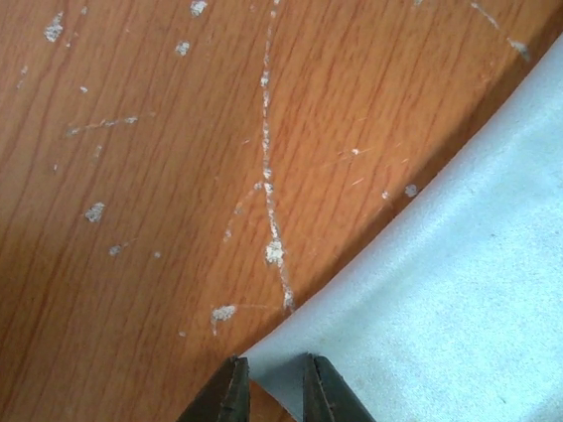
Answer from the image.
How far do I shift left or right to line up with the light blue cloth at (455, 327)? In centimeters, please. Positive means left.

-4.3

